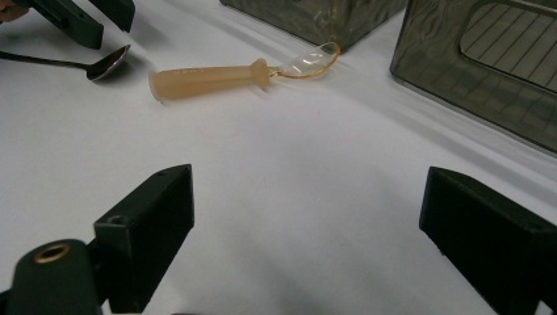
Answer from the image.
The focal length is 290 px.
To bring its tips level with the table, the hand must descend 3.5 centimeters.
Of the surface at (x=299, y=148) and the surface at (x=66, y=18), the surface at (x=299, y=148) is lower.
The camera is 13.0 centimeters above the table.
